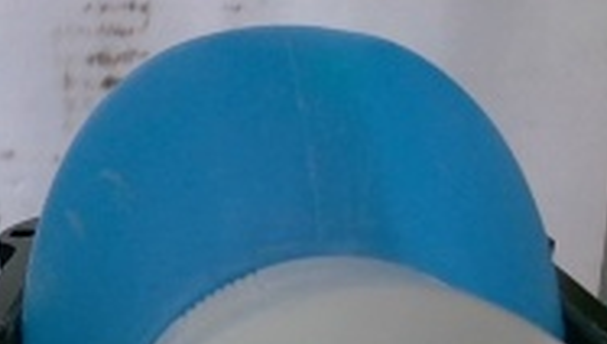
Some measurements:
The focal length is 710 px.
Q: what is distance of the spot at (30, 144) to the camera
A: It's roughly 32.4 centimeters from the lens.
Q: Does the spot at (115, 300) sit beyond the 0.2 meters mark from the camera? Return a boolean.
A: False
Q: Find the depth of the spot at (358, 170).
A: I'd say 8.2 centimeters.
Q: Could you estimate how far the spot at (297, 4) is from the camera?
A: Depth: 33.9 centimeters.
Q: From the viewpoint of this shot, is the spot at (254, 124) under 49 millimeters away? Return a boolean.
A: False
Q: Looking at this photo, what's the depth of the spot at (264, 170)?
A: Approximately 7.9 centimeters.
